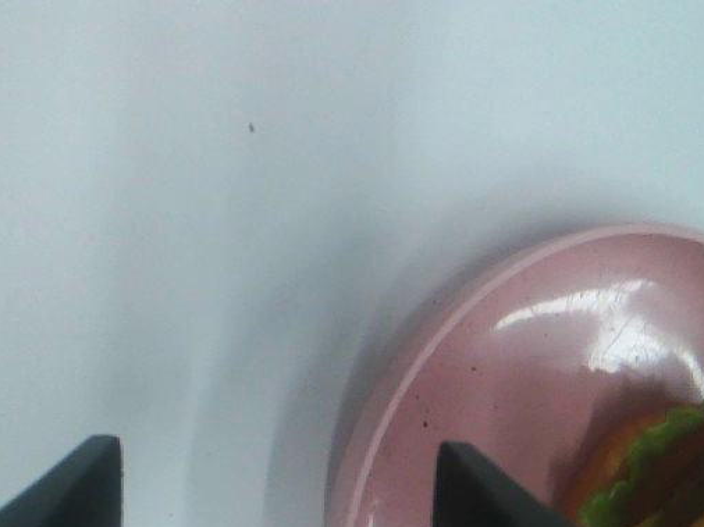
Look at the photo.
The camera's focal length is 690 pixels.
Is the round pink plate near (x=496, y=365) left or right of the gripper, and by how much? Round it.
From here, 7 cm right.
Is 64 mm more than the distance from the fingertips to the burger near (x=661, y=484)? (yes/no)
no
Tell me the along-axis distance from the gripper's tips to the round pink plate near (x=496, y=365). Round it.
9 cm.
